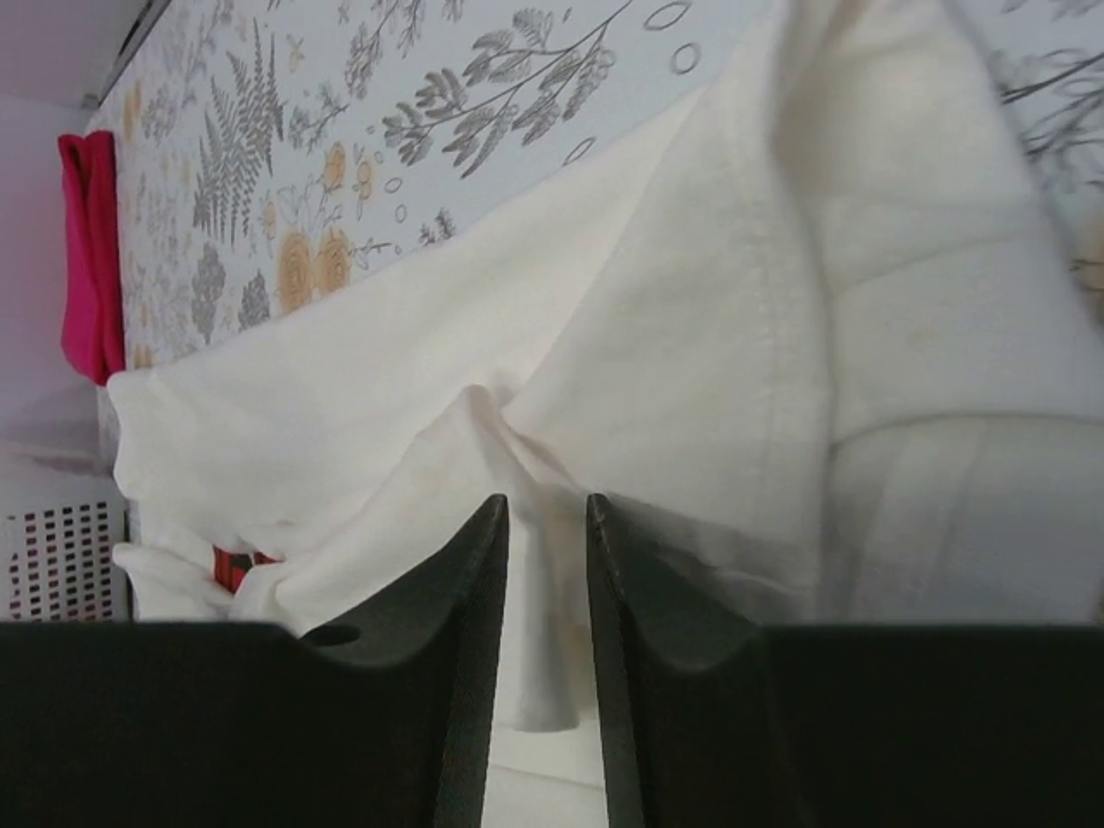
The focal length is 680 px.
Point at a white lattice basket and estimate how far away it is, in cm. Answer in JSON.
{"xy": [62, 508], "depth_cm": 58.8}
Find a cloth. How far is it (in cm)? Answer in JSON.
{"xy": [94, 301], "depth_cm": 60.0}
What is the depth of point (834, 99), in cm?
10.6
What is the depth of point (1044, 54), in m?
0.091
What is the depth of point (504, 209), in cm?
16.2
